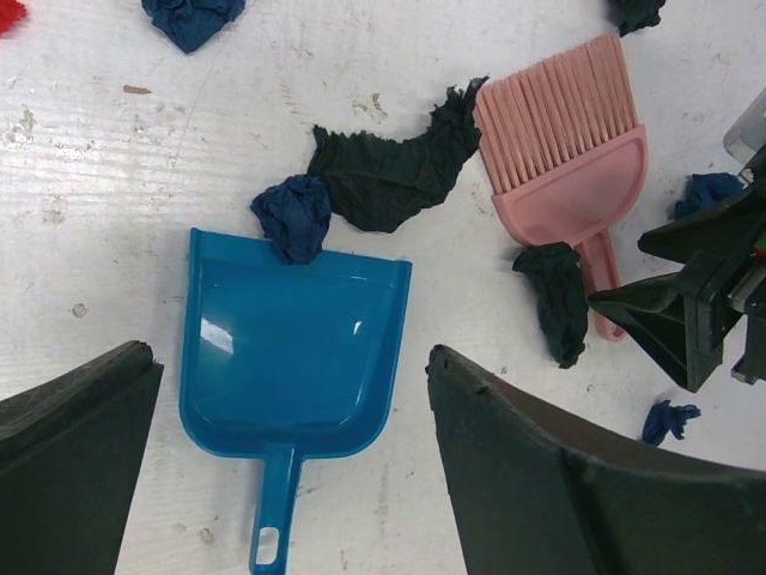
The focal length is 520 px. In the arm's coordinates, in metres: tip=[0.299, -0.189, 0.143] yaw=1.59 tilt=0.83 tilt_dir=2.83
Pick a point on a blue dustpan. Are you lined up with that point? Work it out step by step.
Blue dustpan: pixel (293, 326)
Where the gripper would land, going straight down: (216, 299)
Offset right in the image: about 0.043 m
Offset up in the image: about -0.017 m
Image right, in the arm's axes = (cos(yaw), sin(yaw)) = (cos(1.59), sin(1.59)) = (-0.019, 1.000)
Image up, in the arm's axes = (-sin(yaw), cos(yaw)) = (-1.000, -0.019)
Move = offset right * image right + offset up * image up = 0.043 * (-0.019, 1.000) + (-0.017) * (-1.000, -0.019) = (0.016, 0.043) m
Target = tip + move = (0.299, -0.189) + (0.016, 0.043) = (0.315, -0.146) m
Distance to move = sqrt(0.016^2 + 0.043^2) = 0.046 m
Lined up (within 0.02 m)? 0.046 >= 0.02, so no
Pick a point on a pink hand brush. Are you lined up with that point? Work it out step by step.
Pink hand brush: pixel (565, 143)
Where the gripper would land, going straight down: (216, 299)
Offset right in the image: about 0.223 m
Offset up in the image: about 0.093 m
Image right, in the arm's axes = (cos(yaw), sin(yaw)) = (cos(1.59), sin(1.59)) = (-0.019, 1.000)
Image up, in the arm's axes = (-sin(yaw), cos(yaw)) = (-1.000, -0.019)
Move = offset right * image right + offset up * image up = 0.223 * (-0.019, 1.000) + 0.093 * (-1.000, -0.019) = (-0.097, 0.221) m
Target = tip + move = (0.299, -0.189) + (-0.097, 0.221) = (0.202, 0.032) m
Distance to move = sqrt((-0.097)^2 + 0.221^2) = 0.241 m
Lined up (within 0.02 m)? 0.241 >= 0.02, so no
